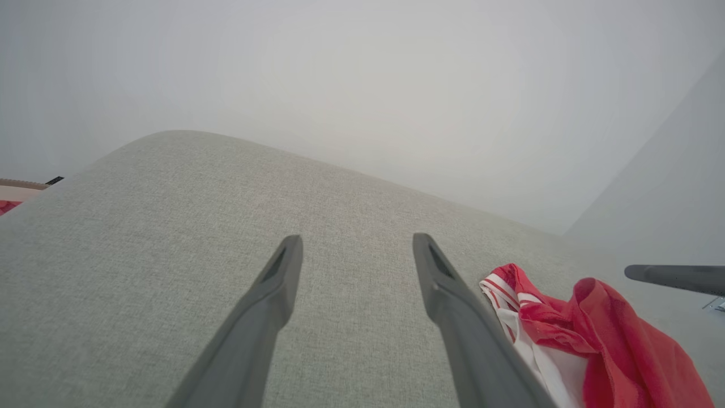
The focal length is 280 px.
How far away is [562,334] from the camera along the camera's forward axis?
208mm

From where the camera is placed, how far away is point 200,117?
632mm

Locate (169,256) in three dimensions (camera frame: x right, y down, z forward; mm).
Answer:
(-158, 50, 227)

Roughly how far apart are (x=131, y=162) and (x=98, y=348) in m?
0.244

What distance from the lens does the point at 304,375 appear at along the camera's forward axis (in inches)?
7.43

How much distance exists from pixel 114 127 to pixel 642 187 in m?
1.301

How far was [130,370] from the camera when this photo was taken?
0.162m

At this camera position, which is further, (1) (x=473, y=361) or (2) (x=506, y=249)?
(2) (x=506, y=249)

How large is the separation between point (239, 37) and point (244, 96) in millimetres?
116

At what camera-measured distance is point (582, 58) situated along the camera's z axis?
0.527 meters

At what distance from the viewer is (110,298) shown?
18.8 cm

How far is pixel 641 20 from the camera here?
1.564ft

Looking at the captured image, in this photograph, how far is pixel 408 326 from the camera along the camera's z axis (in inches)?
9.30

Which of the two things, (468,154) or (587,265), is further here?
(468,154)

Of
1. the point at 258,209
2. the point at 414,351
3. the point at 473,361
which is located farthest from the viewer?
the point at 258,209

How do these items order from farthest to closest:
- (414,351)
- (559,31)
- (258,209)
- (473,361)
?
(559,31)
(258,209)
(414,351)
(473,361)

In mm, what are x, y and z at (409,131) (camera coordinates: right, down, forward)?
(111, -147, 635)

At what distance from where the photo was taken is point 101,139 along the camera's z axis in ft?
2.220

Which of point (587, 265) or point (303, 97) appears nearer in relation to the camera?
point (587, 265)

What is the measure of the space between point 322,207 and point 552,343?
10.21 inches

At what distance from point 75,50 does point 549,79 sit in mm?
990

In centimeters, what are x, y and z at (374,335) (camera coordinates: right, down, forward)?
(1.0, 11.1, 22.3)

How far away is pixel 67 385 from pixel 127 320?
43 millimetres
